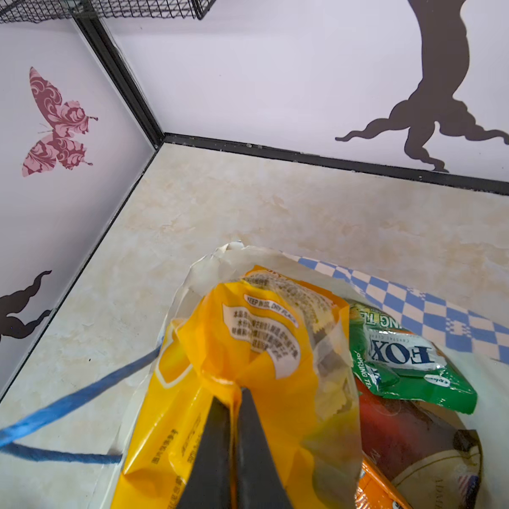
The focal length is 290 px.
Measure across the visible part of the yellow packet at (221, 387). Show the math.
Actual size ≈ 8.1 cm
Edge pixels: (148, 388), (355, 387)
Size in the image = √((355 - 148)² + (388 - 387)²) = 207 px
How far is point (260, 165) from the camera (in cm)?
60.2
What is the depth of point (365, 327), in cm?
28.3
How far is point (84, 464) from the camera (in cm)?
42.9
